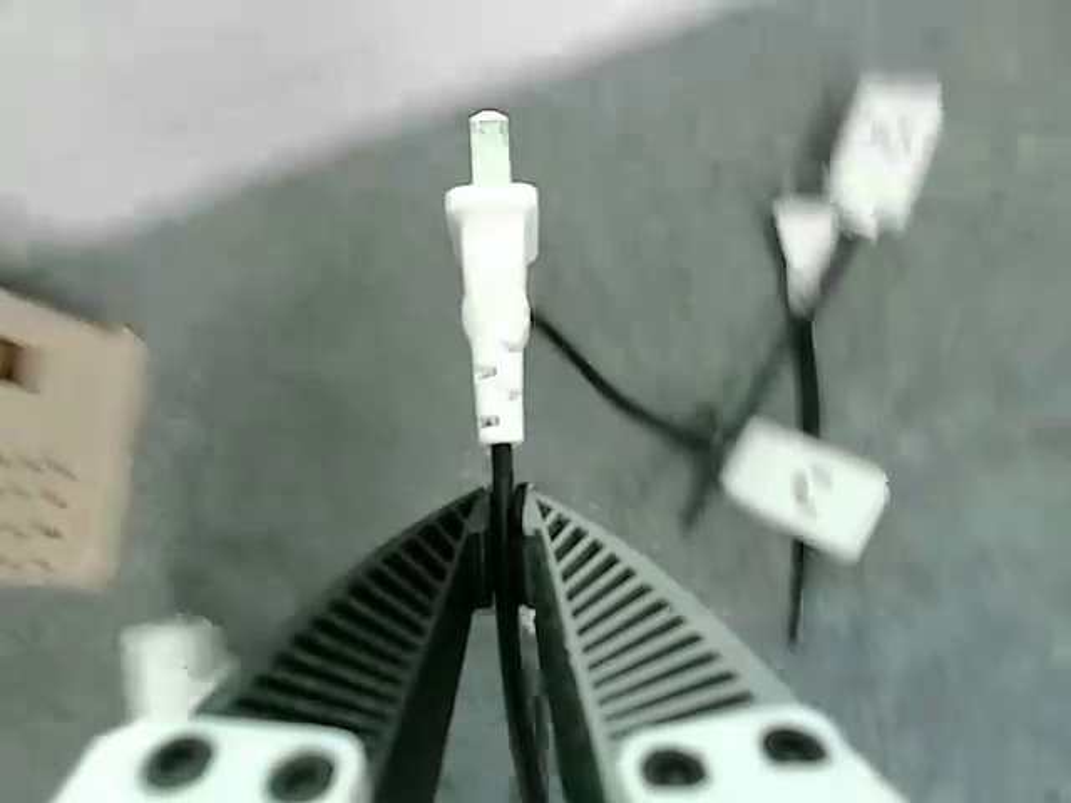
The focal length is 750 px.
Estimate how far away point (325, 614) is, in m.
0.10
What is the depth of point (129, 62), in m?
0.38
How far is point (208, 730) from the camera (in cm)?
7.4
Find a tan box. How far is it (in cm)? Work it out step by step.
Pixel: (59, 442)
Edges: (73, 317), (73, 586)
Size in pixels = 586 - 317 = 269 px
Real size ~ 14.1 cm
Distance from the camera = focal length * real size / size in pixels = 750 * 14.1 / 269 = 39.3 cm
